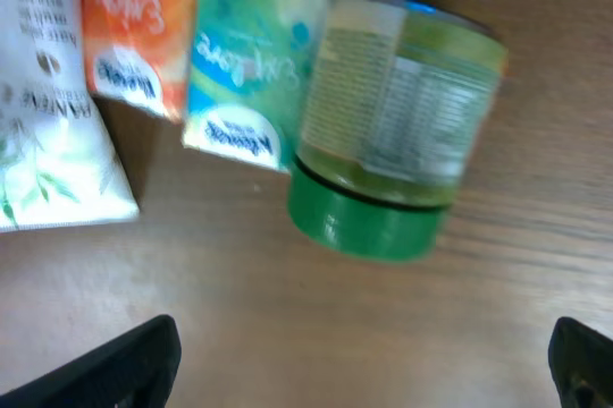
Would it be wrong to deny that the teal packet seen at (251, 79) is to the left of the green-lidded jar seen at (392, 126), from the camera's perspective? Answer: yes
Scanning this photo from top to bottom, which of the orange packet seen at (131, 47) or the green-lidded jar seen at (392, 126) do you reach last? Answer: the green-lidded jar
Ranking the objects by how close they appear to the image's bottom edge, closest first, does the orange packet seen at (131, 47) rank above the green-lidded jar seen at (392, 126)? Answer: no
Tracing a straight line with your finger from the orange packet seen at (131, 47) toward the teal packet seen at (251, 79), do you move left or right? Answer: right
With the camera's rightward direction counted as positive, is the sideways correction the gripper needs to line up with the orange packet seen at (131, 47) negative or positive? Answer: negative
